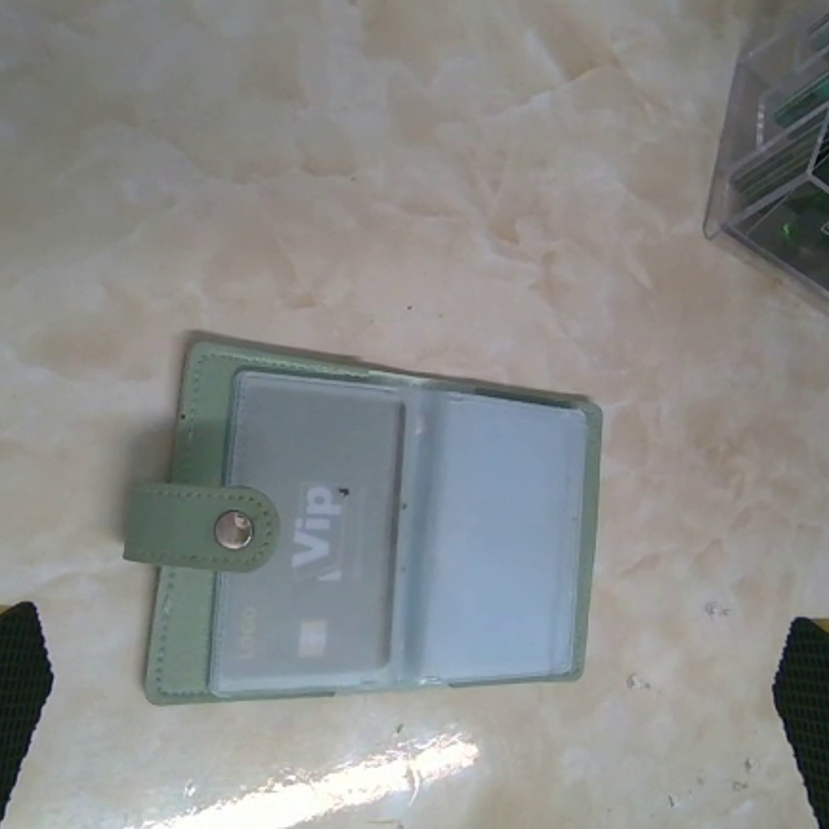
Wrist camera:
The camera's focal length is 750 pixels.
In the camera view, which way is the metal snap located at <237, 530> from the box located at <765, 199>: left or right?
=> left
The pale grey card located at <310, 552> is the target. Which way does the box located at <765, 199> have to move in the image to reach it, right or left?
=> left
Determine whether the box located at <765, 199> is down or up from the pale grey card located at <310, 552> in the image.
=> up
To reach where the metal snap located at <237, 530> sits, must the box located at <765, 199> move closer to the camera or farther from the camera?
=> closer
